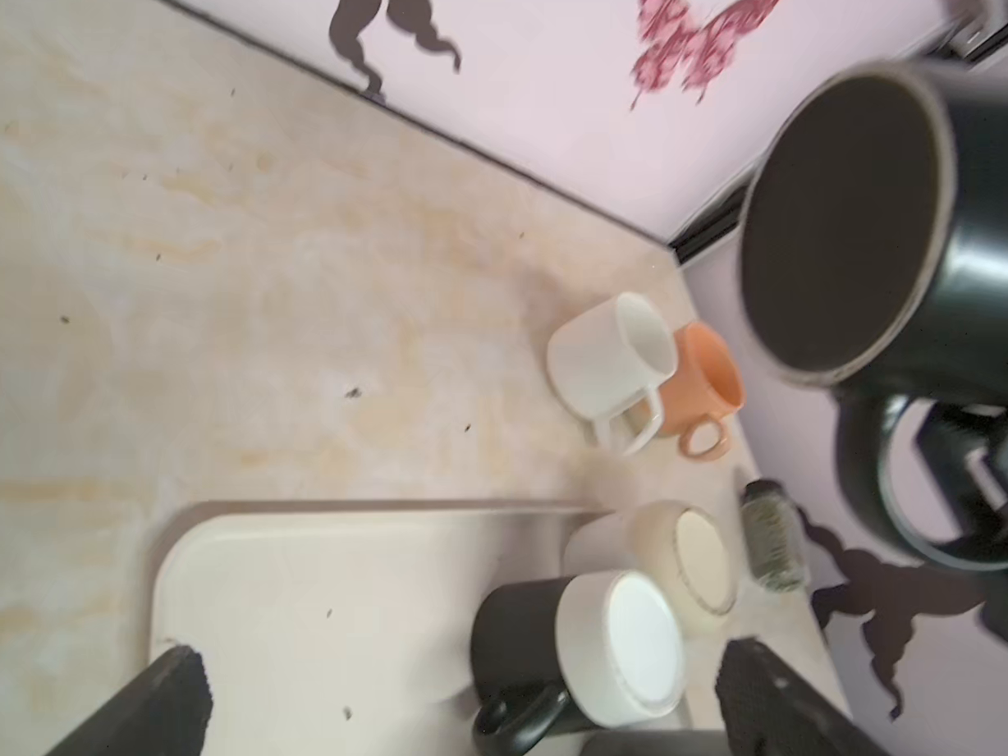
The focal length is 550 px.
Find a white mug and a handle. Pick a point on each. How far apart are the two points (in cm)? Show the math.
White mug: at (612, 350), depth ≈ 46.8 cm
Handle: at (514, 723), depth ≈ 28.5 cm
Gap across the image ≈ 21.1 cm
Depth gap = 46.8 - 28.5 = 18.3 cm
Total distance = sqrt(gap across the image^2 + depth gap^2) = sqrt(21.1^2 + 18.3^2) = 27.9 cm
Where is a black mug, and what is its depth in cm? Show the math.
Pixel: (575, 648)
Edges: (473, 678), (682, 648)
Size in pixels = sqrt((682 - 473)^2 + (678 - 648)^2) = 211 px
Actual size ≈ 12.3 cm
Distance = focal length * actual size / size in pixels = 550 * 12.3 / 211 = 32.1 cm
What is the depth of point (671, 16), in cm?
58.5
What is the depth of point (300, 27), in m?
0.502
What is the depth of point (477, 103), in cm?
61.3
